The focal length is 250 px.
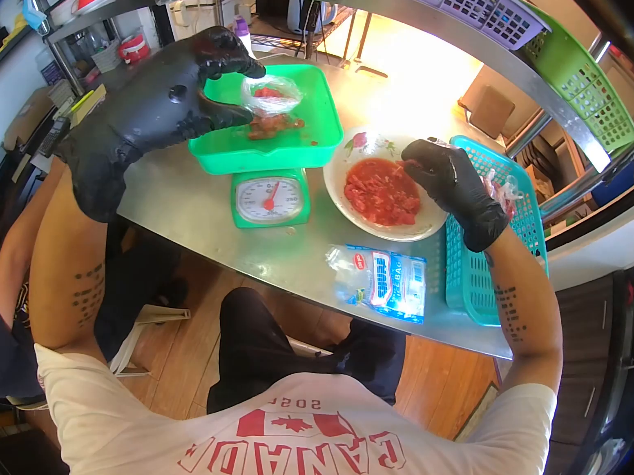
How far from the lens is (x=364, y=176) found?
16.79 inches

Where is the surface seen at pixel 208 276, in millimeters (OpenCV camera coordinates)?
(-523, 190, 1130)

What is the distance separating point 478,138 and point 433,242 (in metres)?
0.396

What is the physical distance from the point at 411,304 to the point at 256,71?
37.4 centimetres

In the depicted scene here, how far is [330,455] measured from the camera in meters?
0.175

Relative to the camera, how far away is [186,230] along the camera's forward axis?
1.248 feet

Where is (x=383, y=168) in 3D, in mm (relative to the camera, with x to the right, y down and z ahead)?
(124, -127, 443)

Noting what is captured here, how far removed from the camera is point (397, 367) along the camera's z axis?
21.07 inches

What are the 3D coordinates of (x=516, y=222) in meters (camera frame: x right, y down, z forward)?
(0.462, -0.036, 0.442)

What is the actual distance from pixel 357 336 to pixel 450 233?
370mm

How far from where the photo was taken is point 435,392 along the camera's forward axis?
1031 mm

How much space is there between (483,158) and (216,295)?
1173 mm

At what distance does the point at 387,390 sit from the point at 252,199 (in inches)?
20.29

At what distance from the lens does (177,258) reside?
1.033 metres

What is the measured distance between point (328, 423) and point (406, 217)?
332 millimetres

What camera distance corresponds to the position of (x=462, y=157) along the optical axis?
0.855 ft

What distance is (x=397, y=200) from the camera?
416 mm

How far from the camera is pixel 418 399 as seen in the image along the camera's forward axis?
1.009 meters
